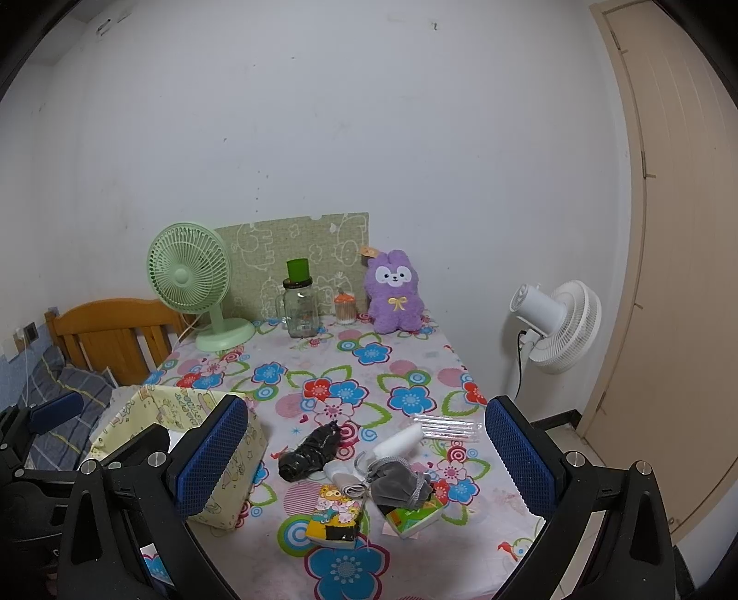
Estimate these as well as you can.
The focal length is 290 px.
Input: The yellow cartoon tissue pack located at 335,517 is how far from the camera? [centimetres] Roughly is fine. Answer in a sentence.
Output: From the lens, the yellow cartoon tissue pack located at 335,517 is about 24 centimetres away.
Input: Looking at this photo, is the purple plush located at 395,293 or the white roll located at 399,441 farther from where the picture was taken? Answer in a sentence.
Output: From the camera's viewpoint, the farther of the purple plush located at 395,293 and the white roll located at 399,441 is the purple plush.
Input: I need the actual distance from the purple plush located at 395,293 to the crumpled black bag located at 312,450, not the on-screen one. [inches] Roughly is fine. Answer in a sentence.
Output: The estimated distance from the crumpled black bag located at 312,450 to the purple plush located at 395,293 is 18 inches.
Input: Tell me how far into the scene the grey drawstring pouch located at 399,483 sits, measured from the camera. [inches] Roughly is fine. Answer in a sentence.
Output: From the viewpoint of this photo, the grey drawstring pouch located at 399,483 is 9 inches away.
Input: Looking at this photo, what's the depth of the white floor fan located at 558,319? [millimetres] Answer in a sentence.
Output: From the lens, the white floor fan located at 558,319 is about 660 millimetres away.
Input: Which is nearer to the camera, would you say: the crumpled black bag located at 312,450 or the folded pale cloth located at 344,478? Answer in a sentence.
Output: Between the crumpled black bag located at 312,450 and the folded pale cloth located at 344,478, the one closer to the camera is the folded pale cloth.
